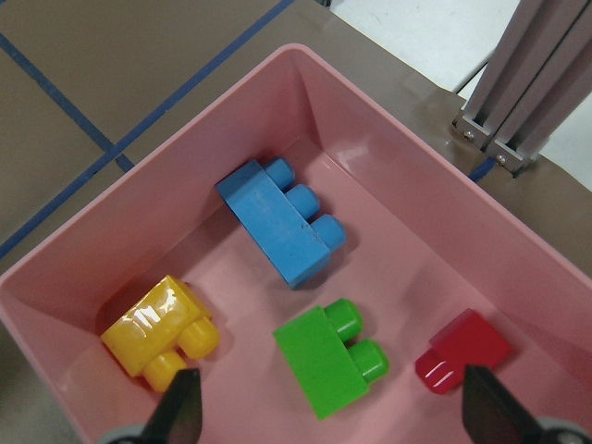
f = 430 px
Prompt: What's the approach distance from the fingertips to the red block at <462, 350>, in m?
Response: 0.125 meters

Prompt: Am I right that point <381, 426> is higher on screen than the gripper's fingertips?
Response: No

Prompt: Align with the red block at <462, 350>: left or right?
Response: Right

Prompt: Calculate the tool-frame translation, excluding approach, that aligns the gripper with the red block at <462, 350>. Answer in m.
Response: 0.099 meters right; 0.042 meters down

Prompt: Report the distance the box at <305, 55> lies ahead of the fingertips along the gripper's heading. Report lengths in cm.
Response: 13.6 centimeters

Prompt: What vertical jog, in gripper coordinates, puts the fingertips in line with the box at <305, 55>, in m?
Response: 0.151 meters up

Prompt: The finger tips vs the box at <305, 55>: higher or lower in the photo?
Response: Lower

